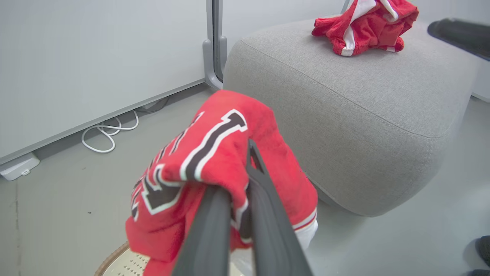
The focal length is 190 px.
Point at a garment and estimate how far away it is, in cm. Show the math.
Pixel: (369, 27)
Edges: (314, 27), (410, 27)
Size in the image = 410 − 314 = 96 px
True size ≈ 20.1 cm
Depth = focal length × true size ÷ size in the image = 190 × 20.1 ÷ 96 = 39.8 cm
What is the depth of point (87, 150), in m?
0.623
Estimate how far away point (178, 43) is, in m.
0.676
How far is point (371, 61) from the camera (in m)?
0.401
